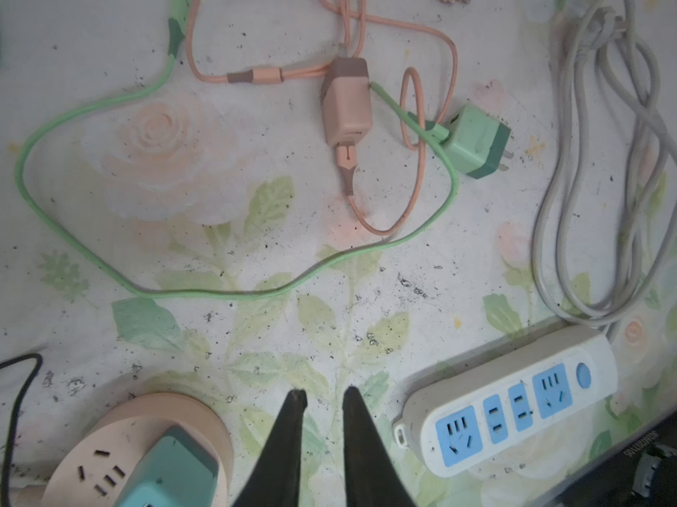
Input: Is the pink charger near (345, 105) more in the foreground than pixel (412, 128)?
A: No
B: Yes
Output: B
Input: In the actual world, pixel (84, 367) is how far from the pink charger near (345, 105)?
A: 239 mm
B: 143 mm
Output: A
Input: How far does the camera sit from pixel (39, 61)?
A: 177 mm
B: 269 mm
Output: A
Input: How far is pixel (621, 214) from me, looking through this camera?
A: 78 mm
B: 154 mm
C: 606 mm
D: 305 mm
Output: D
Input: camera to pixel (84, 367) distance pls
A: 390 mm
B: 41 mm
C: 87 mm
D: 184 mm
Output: D
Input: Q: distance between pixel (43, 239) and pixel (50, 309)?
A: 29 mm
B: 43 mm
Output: B
